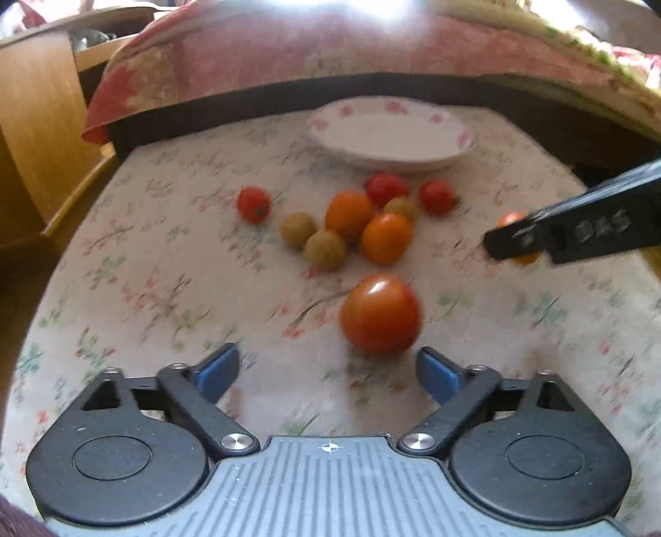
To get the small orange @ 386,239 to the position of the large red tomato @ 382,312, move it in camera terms 0.012 m left, 0.040 m down and 0.054 m back.
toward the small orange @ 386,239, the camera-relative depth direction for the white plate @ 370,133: closer
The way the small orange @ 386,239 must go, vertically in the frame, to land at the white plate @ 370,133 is up.
